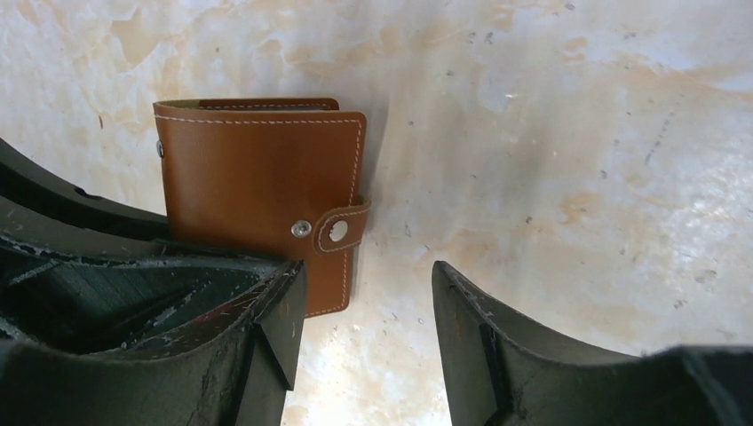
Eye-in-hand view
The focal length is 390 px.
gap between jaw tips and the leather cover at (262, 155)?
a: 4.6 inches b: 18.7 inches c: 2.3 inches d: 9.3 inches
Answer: c
